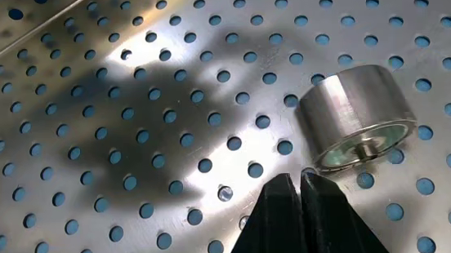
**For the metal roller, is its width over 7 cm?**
No

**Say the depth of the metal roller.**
9.8 cm

